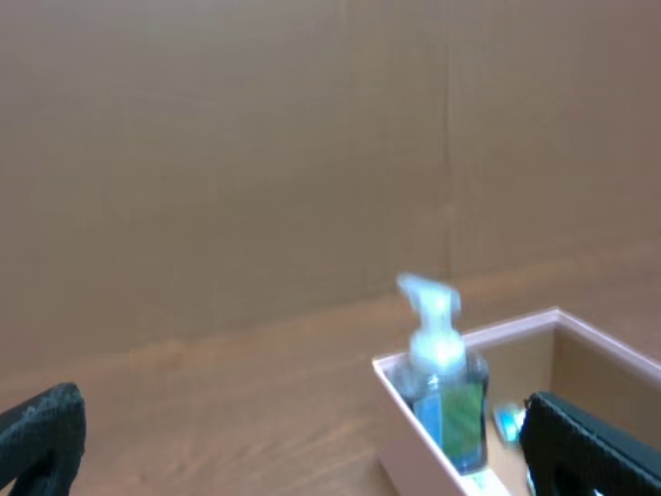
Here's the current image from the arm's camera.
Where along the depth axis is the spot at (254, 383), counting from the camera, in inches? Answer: 20.7
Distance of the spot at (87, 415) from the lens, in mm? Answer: 494
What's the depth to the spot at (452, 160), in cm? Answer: 67.0
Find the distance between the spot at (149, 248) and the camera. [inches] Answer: 22.9
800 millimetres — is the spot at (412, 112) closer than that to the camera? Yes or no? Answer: Yes.
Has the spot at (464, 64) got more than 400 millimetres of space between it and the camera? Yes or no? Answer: Yes.
